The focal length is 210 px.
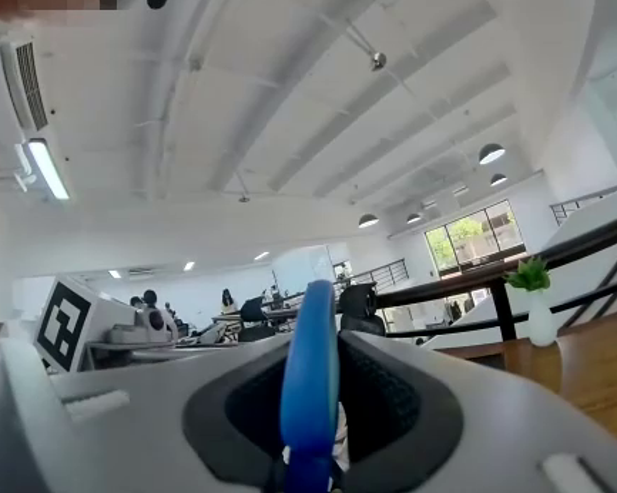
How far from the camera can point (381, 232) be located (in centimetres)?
698.0

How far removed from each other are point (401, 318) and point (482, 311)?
587.1cm

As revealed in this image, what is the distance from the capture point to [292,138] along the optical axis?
3709 mm

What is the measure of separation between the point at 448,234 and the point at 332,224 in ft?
12.678

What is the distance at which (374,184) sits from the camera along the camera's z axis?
5.848m

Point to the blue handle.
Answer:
[311,396]

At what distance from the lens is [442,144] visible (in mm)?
4418

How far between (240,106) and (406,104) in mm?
2920

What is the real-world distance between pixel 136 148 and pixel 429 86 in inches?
189.33

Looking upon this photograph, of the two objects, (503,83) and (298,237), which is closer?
(503,83)

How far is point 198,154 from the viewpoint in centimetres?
329.5

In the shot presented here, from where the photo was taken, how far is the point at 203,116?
100.74 inches

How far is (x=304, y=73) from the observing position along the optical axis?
215.6cm

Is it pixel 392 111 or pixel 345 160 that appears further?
pixel 345 160

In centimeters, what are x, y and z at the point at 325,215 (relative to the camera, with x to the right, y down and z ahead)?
(47.4, -86.2, 600.3)

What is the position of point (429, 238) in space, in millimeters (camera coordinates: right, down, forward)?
(4050, -218, 6568)

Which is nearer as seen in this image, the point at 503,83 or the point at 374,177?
the point at 503,83

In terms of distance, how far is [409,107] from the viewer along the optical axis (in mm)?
3324
